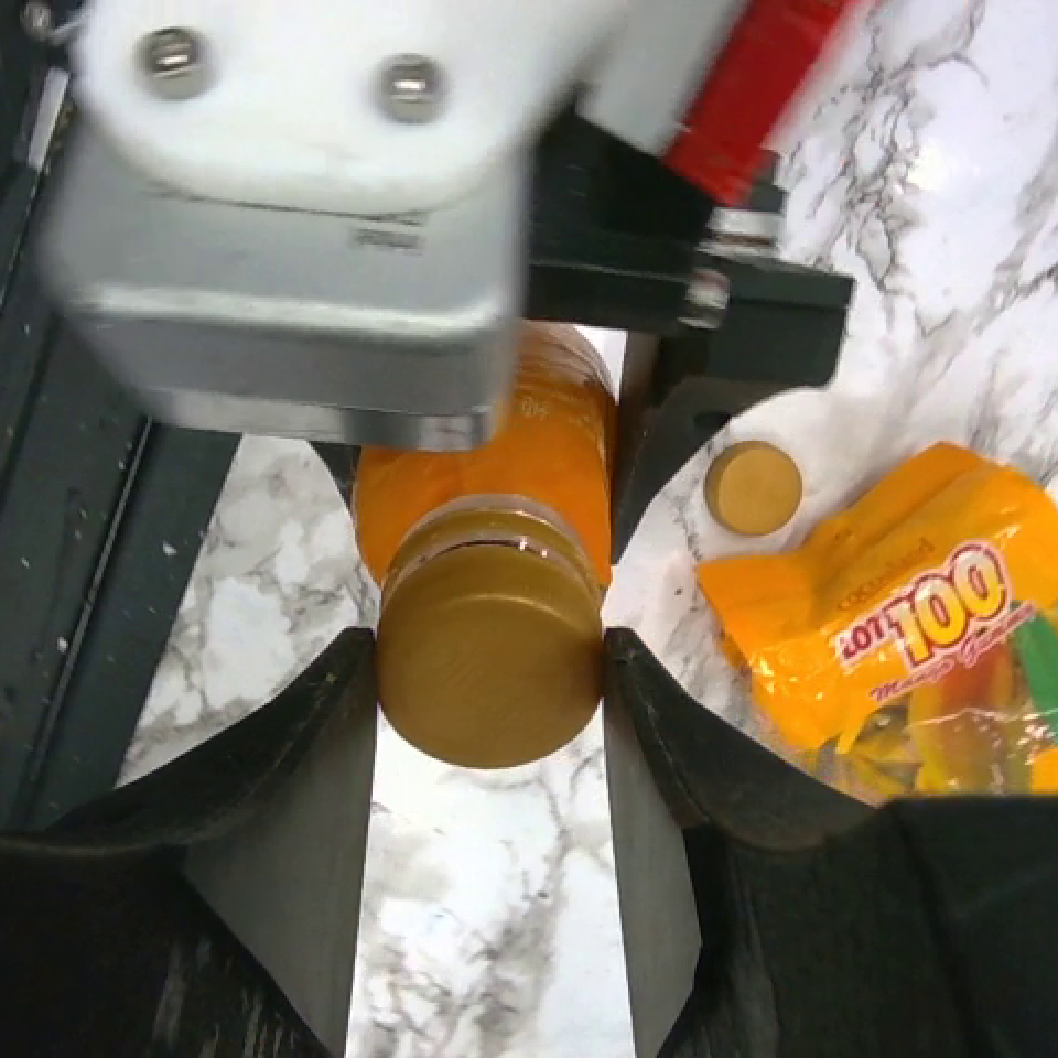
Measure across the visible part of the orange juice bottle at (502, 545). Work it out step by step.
Actual size ~ 5.2 cm
Edge pixels: (358, 541), (609, 548)
Size in the image = sqrt((609 - 358)**2 + (548 - 541)**2) = 251 px
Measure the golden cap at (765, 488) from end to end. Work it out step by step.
Actual size ~ 4.1 cm
Edge pixels: (706, 488), (801, 488)
Size in the image = 801 - 706 = 95 px
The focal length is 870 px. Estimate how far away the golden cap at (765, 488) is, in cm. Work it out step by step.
Depth = focal length * actual size / size in the image = 870 * 4.1 / 95 = 37.5 cm
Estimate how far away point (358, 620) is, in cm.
37.0
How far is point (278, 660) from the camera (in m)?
0.370
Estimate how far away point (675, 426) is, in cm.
17.5
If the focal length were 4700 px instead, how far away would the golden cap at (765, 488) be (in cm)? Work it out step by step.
Depth = focal length * actual size / size in the image = 4700 * 4.1 / 95 = 202.8 cm
